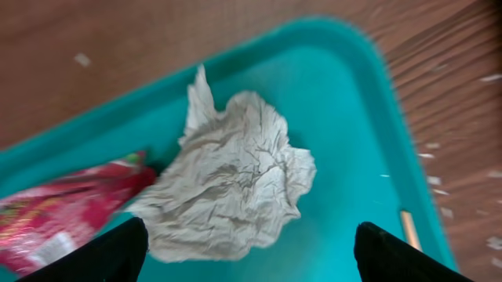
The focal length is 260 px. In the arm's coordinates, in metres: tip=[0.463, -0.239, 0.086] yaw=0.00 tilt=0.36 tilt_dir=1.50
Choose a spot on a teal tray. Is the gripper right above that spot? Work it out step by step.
Teal tray: pixel (311, 65)
Going straight down, the gripper lands at: (248, 185)
Error right in the image ~ 0.042 m
Error up in the image ~ 0.079 m
Image right, in the arm's axes = (cos(yaw), sin(yaw)) = (cos(0.00), sin(0.00)) = (1.000, 0.000)
Image up, in the arm's axes = (-sin(yaw), cos(yaw)) = (0.000, 1.000)
Move = error right * image right + error up * image up = 0.042 * (1.000, 0.000) + 0.079 * (0.000, 1.000) = (0.042, 0.079) m
Target = tip + move = (0.463, -0.239) + (0.042, 0.079) = (0.505, -0.160) m
Length of the move = sqrt(0.042**2 + 0.079**2) = 0.089 m
Lined up (within 0.02 m)? 0.089 >= 0.02, so no
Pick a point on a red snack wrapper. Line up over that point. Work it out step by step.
Red snack wrapper: pixel (55, 215)
Going straight down, the gripper lands at: (248, 185)
Error right in the image ~ -0.124 m
Error up in the image ~ -0.021 m
Image right, in the arm's axes = (cos(yaw), sin(yaw)) = (cos(0.00), sin(0.00)) = (1.000, 0.000)
Image up, in the arm's axes = (-sin(yaw), cos(yaw)) = (0.000, 1.000)
Move = error right * image right + error up * image up = -0.124 * (1.000, 0.000) + (-0.021) * (0.000, 1.000) = (-0.124, -0.021) m
Target = tip + move = (0.463, -0.239) + (-0.124, -0.021) = (0.339, -0.260) m
Length of the move = sqrt((-0.124)**2 + (-0.021)**2) = 0.126 m
Lined up before moving (within 0.02 m)? 0.126 >= 0.02, so no
